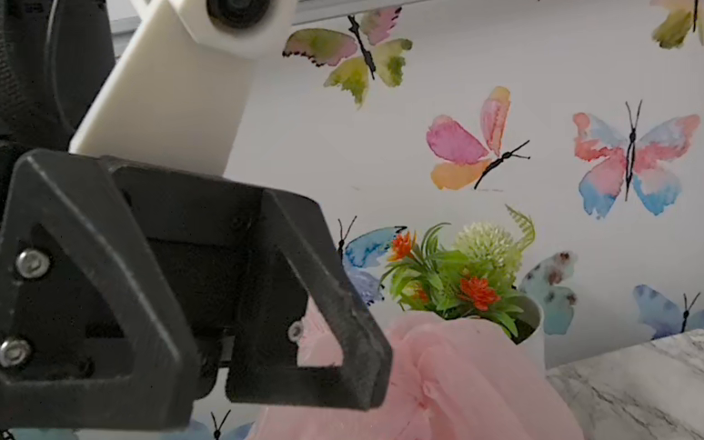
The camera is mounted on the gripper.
Query: Identify the one closer to the camera: point [483, 150] or point [296, 356].
Result: Point [296, 356].
Query: Where along the depth axis is point [643, 217], counting from the camera?
Result: 671 mm.
Query: closer one? point [133, 120] / point [588, 262]
Result: Point [133, 120].
Query: Camera distance of point [5, 281]?
Result: 137 mm.
